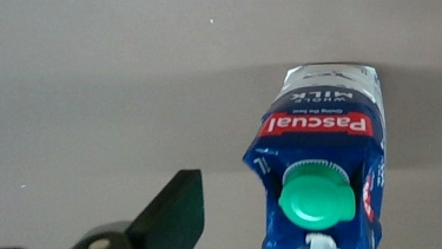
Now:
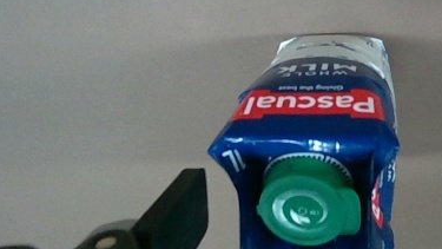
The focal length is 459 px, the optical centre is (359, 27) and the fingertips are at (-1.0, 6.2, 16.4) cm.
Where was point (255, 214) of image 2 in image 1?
[277, 205]
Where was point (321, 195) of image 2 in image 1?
[325, 191]
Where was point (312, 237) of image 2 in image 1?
[319, 223]
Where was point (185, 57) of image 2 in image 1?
[206, 81]
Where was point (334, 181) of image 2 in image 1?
[335, 180]
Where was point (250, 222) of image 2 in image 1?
[273, 211]
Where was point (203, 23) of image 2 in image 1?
[222, 53]
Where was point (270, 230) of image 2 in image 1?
[288, 218]
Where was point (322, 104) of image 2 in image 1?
[326, 124]
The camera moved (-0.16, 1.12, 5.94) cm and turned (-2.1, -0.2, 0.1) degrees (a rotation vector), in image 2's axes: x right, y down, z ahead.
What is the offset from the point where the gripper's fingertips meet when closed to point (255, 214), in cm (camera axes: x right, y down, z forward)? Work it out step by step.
Match in image 1: (277, 205)
Lens distortion: small
With the camera's turn undone = (277, 205) rotated by (2.1, 0.2, -0.1) degrees = (280, 186)
Parallax in y = 186 - 214 = -28 px
Pixels from centre = 186 - 27 = 159 px
Depth = (focal length · move down - pixels from centre · move ahead) / parallax = (459 · 1.12 - 159 · 5.94) / (-28) = (514.08 - 944.46) / (-28) = -430.38 / (-28) = 15.4 cm
Right of the camera = (x - centre x) · depth / focal length = (255 - 359) · 15.4 / 459 = -3.5 cm
Down from the camera = (y - centre y) · depth / focal length = (214 - 27) · 15.4 / 459 = 6.3 cm
From the fingertips = (right, down, depth) - fingertips = (-3.5, 6.3, 15.4) - (-1.0, 6.2, 16.4) = (-2.5, 0.1, -1.0) cm
Is that point where the fingertips would close? maybe
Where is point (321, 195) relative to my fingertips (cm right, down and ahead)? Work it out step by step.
Match in image 1: (325, 191)
Lens distortion: small
With the camera's turn undone = (325, 191) rotated by (2.1, 0.2, -0.1) degrees = (327, 172)
Parallax in y = 172 - 195 = -23 px
Pixels from centre = 172 - 27 = 145 px
Depth = (focal length · move down - pixels from centre · move ahead) / parallax = (459 · 1.12 - 145 · 5.94) / (-23) = (514.08 - 861.3) / (-23) = -347.22 / (-23) = 15.1 cm
Right of the camera = (x - centre x) · depth / focal length = (321 - 359) · 15.1 / 459 = -1.3 cm
Down from the camera = (y - centre y) · depth / focal length = (195 - 27) · 15.1 / 459 = 5.5 cm
From the fingertips = (right, down, depth) - fingertips = (-1.3, 5.5, 15.1) - (-1.0, 6.2, 16.4) = (-0.3, -0.7, -1.3) cm
Is that point where the fingertips would close? yes
